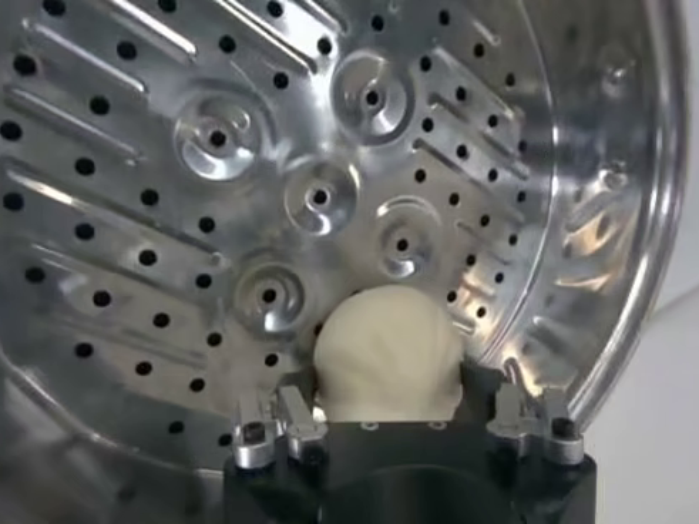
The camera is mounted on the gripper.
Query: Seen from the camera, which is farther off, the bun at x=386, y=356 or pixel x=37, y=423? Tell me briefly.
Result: My answer is the bun at x=386, y=356.
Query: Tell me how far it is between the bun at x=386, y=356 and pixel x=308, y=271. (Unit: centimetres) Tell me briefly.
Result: ~5.8 centimetres
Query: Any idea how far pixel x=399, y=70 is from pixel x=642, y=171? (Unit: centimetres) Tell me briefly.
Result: Straight line: 12.3 centimetres.
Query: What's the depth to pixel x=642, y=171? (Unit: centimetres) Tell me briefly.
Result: Pixel x=642, y=171 sits about 21.3 centimetres away.
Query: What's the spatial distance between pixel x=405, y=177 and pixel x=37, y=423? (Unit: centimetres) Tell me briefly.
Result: roughly 18.6 centimetres
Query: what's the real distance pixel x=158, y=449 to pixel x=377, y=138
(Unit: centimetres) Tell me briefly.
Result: Around 17.4 centimetres.
